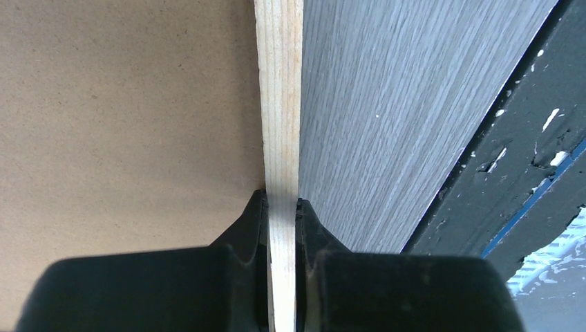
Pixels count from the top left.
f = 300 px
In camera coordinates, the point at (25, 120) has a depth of 14.0 cm.
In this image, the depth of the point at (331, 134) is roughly 16.0 cm.
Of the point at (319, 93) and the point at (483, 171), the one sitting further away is the point at (483, 171).
